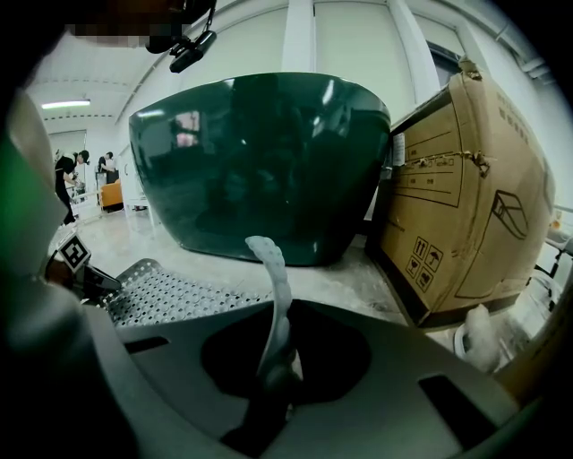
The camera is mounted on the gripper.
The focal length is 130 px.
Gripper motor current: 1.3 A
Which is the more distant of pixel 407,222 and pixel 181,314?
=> Pixel 407,222
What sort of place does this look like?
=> A bright indoor room with white walls
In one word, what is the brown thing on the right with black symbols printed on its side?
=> Box
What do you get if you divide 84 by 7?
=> 84 divided by 7 is 12.
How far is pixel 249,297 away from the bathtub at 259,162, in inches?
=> 12.3 inches
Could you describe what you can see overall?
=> A large, glossy dark green container sits in front of the gripper, with a brown cardboard box to its right. A perforated metal piece is at the lower left, and a few people are in the background of a bright, white room.
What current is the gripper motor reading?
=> 1.3 A
